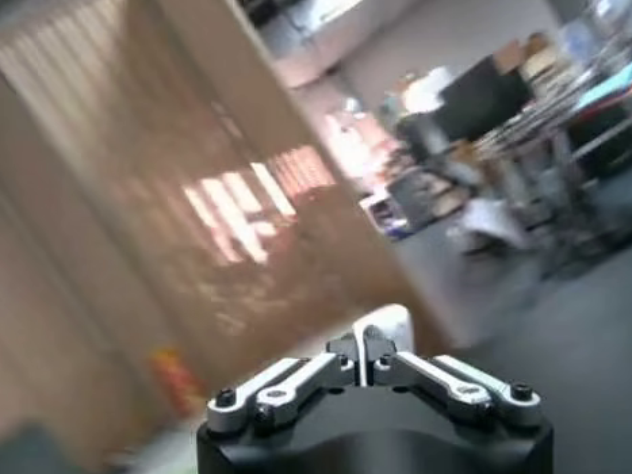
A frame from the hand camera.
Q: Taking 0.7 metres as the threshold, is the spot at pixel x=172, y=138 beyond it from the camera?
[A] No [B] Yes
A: [B]
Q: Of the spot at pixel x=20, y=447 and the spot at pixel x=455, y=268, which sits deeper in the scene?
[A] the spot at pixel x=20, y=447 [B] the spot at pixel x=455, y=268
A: [B]
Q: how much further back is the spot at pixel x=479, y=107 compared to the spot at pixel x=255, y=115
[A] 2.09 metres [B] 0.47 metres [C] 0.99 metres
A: [C]
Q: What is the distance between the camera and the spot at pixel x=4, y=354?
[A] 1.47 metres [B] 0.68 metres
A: [A]
